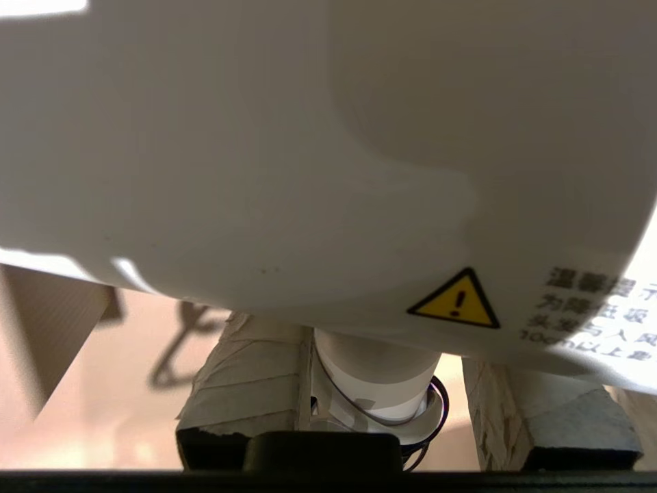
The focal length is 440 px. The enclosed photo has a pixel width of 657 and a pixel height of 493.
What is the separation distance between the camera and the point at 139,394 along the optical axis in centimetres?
29.0

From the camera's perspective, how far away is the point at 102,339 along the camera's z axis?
0.909ft

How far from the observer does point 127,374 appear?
28.6cm

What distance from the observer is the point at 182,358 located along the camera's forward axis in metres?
0.292

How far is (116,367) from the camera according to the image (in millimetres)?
283

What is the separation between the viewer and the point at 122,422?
29.2 centimetres

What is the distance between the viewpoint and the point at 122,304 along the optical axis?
0.909 ft

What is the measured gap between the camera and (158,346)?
287 millimetres

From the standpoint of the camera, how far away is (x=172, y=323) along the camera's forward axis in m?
0.286
